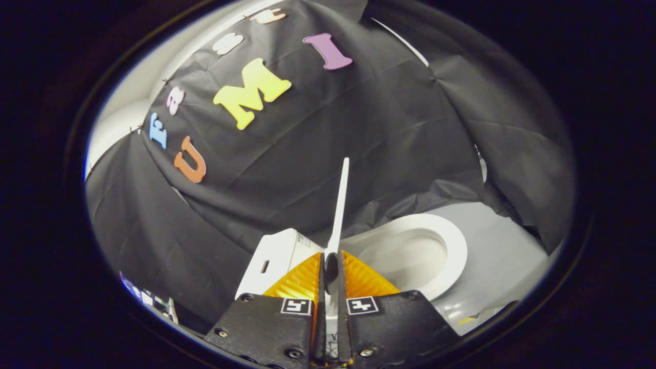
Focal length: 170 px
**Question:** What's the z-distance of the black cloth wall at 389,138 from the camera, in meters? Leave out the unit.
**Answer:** 0.865

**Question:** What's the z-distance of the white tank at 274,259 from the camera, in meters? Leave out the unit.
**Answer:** 0.458

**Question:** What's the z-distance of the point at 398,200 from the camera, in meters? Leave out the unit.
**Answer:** 1.096

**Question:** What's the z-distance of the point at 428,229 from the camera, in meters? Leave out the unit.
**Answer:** 0.384

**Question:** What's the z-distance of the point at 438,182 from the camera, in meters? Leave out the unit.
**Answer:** 0.912

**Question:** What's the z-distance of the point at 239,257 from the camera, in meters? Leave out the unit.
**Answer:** 1.113

